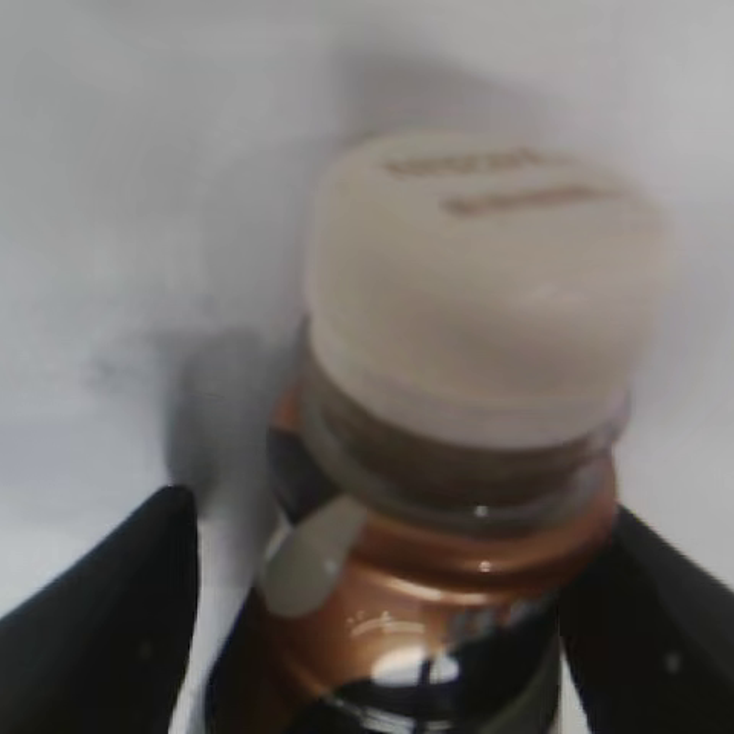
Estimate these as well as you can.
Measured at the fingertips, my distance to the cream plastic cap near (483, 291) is 5.1 centimetres.
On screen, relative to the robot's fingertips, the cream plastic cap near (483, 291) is higher.
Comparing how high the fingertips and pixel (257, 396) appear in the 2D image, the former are lower.
